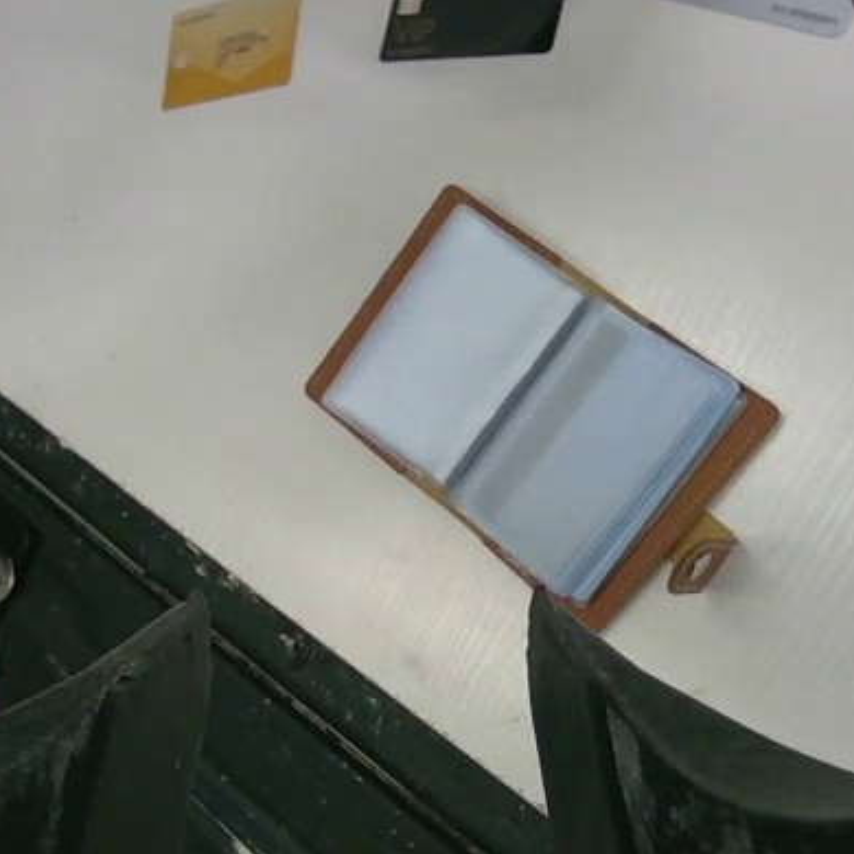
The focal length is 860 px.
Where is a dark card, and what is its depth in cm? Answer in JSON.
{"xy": [443, 18], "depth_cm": 37.4}
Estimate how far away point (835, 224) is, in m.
0.289
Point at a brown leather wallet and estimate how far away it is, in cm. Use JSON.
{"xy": [671, 539], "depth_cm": 30.1}
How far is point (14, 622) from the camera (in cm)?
46.9
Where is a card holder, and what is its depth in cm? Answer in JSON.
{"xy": [511, 386], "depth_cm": 33.0}
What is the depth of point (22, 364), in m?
0.490
